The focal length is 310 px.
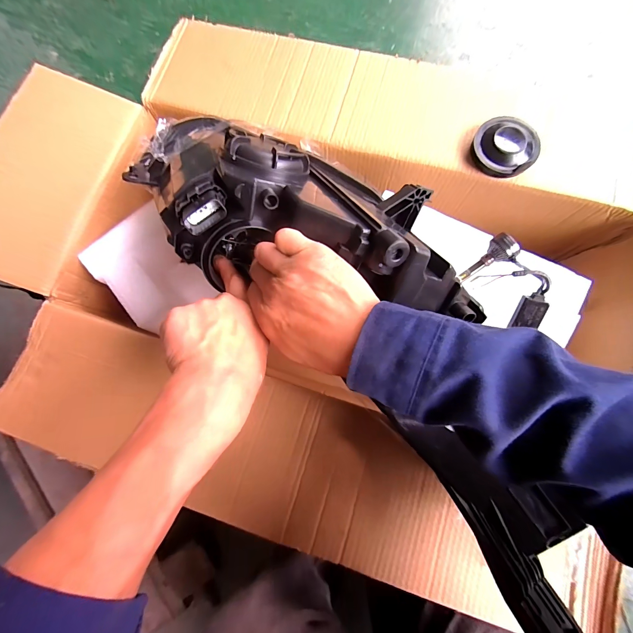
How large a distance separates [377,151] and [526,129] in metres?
0.184

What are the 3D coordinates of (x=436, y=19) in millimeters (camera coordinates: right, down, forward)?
(319, -790, 830)

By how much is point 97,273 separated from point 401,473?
472 millimetres

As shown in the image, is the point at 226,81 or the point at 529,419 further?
the point at 226,81

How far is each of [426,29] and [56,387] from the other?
1.138 metres

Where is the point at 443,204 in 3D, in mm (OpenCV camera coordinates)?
(200, -176, 491)

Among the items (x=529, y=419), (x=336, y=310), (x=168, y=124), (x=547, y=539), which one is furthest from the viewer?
(x=168, y=124)

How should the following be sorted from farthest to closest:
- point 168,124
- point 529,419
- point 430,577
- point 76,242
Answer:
point 76,242, point 168,124, point 430,577, point 529,419

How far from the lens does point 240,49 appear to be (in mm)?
470

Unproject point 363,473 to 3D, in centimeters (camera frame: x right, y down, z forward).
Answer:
(5.2, 17.4, 34.7)

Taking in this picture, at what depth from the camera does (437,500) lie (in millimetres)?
341

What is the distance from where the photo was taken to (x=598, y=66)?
76.3 cm

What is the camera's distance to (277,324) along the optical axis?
0.790 ft

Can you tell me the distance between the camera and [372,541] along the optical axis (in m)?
0.334

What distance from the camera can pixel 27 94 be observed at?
1.415 feet

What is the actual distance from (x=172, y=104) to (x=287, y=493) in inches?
21.64

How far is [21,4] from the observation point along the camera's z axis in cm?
90.1

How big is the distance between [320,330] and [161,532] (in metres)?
0.152

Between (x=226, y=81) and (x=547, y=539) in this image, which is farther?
(x=226, y=81)

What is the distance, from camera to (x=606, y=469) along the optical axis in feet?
0.505

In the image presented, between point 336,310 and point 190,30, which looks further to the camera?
point 190,30

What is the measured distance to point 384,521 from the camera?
0.336 m

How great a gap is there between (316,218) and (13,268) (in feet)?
1.442
